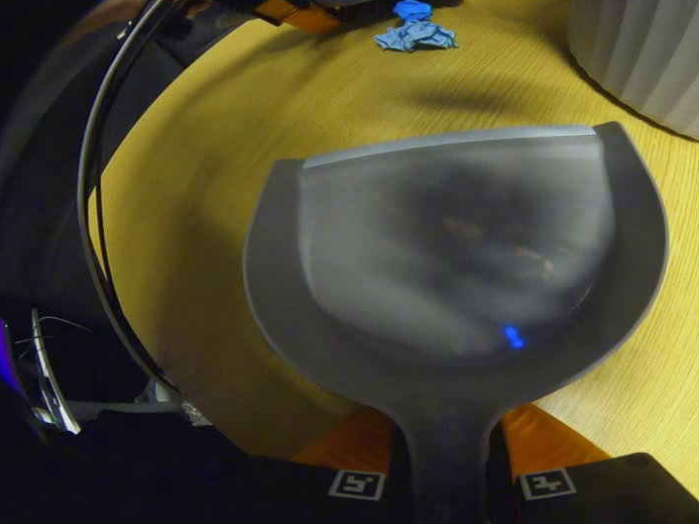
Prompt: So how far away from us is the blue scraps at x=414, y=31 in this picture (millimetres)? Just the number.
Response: 187

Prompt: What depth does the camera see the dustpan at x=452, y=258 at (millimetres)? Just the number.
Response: 145

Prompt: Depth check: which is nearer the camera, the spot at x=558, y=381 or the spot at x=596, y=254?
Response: spot at x=558, y=381

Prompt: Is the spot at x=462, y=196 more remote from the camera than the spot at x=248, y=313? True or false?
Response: false

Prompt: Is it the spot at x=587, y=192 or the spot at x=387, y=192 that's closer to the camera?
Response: spot at x=587, y=192

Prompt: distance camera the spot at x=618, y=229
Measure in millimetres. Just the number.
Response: 108

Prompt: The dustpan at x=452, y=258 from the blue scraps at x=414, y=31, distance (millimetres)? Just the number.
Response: 209

